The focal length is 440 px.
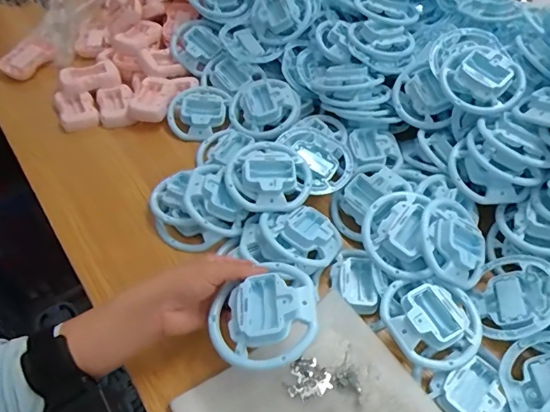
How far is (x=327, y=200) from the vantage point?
573 millimetres

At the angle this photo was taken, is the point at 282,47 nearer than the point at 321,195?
No

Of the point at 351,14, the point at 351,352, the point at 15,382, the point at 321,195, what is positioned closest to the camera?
the point at 15,382

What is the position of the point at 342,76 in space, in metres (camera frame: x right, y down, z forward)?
(0.097, -0.186, 0.621)

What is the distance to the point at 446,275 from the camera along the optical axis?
1.504 ft

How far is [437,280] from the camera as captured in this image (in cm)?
47.0

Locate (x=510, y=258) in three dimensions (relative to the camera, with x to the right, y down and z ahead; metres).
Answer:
(0.271, 0.061, 0.487)

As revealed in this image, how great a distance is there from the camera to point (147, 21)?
762 millimetres

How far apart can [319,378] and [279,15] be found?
1.821 ft

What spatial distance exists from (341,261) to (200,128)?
0.293m

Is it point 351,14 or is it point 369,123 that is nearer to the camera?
point 369,123

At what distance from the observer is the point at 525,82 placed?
528 mm

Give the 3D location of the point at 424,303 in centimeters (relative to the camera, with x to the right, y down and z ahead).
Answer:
(15.6, 10.2, 44.8)

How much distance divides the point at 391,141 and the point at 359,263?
18.9 centimetres

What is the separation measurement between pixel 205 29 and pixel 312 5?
0.184 m

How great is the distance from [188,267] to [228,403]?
0.433ft

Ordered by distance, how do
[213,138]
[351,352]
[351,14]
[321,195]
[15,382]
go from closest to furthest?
[15,382] < [351,352] < [321,195] < [213,138] < [351,14]

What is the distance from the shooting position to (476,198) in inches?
20.51

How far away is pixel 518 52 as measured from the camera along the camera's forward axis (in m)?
0.572

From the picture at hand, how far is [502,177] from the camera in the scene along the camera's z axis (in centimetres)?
49.9

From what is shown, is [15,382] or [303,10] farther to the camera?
[303,10]

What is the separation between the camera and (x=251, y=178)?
0.518 metres

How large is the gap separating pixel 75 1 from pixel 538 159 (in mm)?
804
